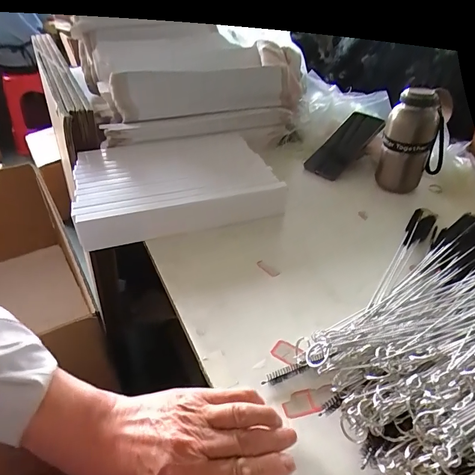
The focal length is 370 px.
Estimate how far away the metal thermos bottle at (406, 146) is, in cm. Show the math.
Opposite edges: (424, 87), (404, 193)
Physical size across the view ≈ 17.0 cm
Size in pixels = √((424 - 404)² + (193 - 87)²) = 108 px
Distance from the camera = focal length × physical size / size in pixels = 370 × 17.0 / 108 = 58.2 cm
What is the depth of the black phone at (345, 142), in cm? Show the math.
Opposite edges: (374, 116), (317, 175)
Physical size across the view ≈ 15.0 cm
Size in pixels = √((374 - 317)² + (175 - 116)²) = 82 px
Distance from the camera = focal length × physical size / size in pixels = 370 × 15.0 / 82 = 67.7 cm
